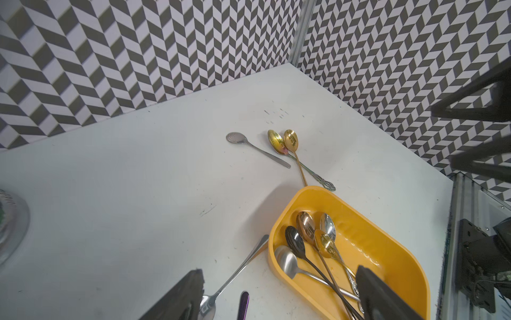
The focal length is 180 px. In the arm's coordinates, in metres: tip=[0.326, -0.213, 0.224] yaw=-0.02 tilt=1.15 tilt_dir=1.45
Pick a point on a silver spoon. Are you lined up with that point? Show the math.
Silver spoon: at (235, 274)
Where the gripper would land, going straight down: (240, 305)
Offset right in the image ≈ -0.012 m
Offset up in the image ≈ 0.037 m
Image right, in the arm's axes = (cos(yaw), sin(yaw)) = (cos(-0.02), sin(-0.02)) = (1.000, -0.020)
Image up, in the arm's axes = (-sin(yaw), cos(yaw)) = (0.020, 1.000)
Move = offset right · image right + offset up · image up = -0.012 · (1.000, -0.020) + 0.037 · (0.020, 1.000) = (-0.011, 0.037) m
Target = tip + move = (0.326, -0.213) + (-0.011, 0.037) = (0.315, -0.176) m
Distance to move = √((-0.011)² + 0.037²) = 0.039 m
Lined up (within 0.02 m)? 0.039 ≥ 0.02, so no
